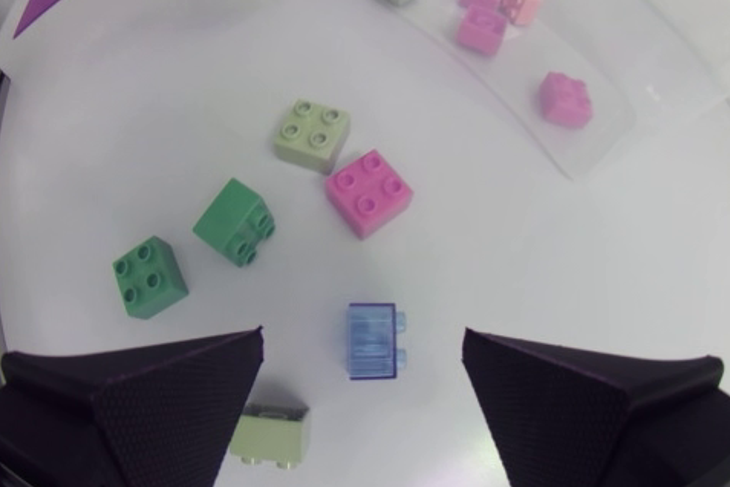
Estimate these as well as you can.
The maximum extent of the blue brick seen at (374,342) is roughly 31 mm.
A gripper closing on the blue brick seen at (374,342) needs an opening of about 21 mm.
Relative to the camera, the lime brick seen at (270,437) sits at a depth of 123 mm.
The z-distance from the camera to the blue brick seen at (374,342) is 139 mm.
The vector from the blue brick seen at (374,342) to the lime brick seen at (270,437) has a length of 59 mm.
